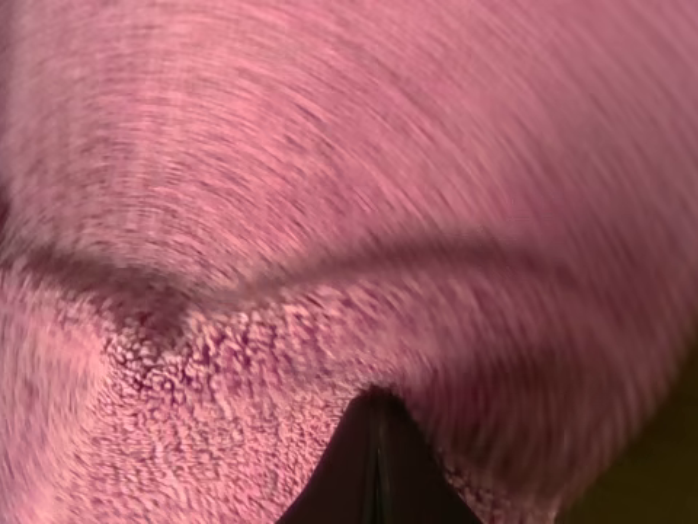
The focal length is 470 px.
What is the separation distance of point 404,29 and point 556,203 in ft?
0.133

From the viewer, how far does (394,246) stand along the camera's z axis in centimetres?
8.8

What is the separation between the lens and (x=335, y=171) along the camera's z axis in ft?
0.297

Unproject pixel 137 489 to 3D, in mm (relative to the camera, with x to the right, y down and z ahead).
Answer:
(-50, 54, 114)

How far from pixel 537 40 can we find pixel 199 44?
65 mm

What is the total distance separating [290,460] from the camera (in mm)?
99

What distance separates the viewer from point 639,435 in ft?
0.253

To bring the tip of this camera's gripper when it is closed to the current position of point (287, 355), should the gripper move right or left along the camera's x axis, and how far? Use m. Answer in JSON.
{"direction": "left", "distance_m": 0.017}

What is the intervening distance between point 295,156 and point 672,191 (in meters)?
0.066

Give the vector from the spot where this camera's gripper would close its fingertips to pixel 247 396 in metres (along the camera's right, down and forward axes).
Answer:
(-0.026, -0.006, 0.005)

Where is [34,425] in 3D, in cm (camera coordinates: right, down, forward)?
(-8.0, 4.2, 12.4)

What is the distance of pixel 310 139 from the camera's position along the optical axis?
9.1 cm

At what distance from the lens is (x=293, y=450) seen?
0.098m

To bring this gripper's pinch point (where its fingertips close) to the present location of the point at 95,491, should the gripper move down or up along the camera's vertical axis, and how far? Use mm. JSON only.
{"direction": "down", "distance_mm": 22}

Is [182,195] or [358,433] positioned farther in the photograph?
[182,195]

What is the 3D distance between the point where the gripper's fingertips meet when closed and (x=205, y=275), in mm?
48

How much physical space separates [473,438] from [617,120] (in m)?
0.061

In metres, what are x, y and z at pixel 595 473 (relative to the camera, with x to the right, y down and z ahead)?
(0.043, 0.037, 0.080)

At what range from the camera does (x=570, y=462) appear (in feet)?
0.268

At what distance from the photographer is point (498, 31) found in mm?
78

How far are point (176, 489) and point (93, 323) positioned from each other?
0.138ft

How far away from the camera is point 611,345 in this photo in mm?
77

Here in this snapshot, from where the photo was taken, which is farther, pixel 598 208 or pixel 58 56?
pixel 58 56

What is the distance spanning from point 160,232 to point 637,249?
9.4cm
